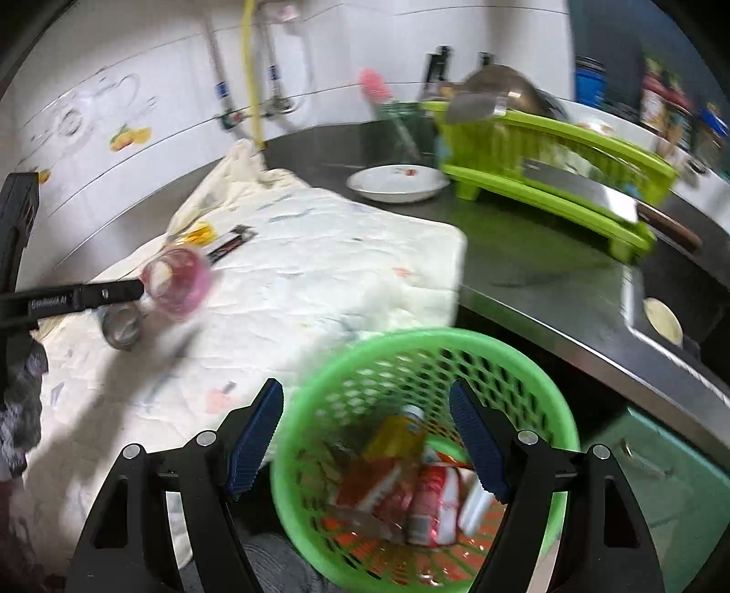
From where the picture was taken, the spot at pixel (302, 148) is about 67.9 cm away.
Of the spot at pixel (154, 315) and the spot at pixel (350, 83), the one in front from the camera's view is the spot at pixel (154, 315).
From the camera's viewpoint, the farther of the spot at pixel (225, 202) and the spot at pixel (258, 250) is the spot at pixel (225, 202).
In this photo, of the spot at pixel (263, 265) and the spot at pixel (207, 180), the one closer to the camera is the spot at pixel (263, 265).
Going straight from the spot at pixel (258, 250) to the spot at pixel (154, 315) covers 18.1 cm.
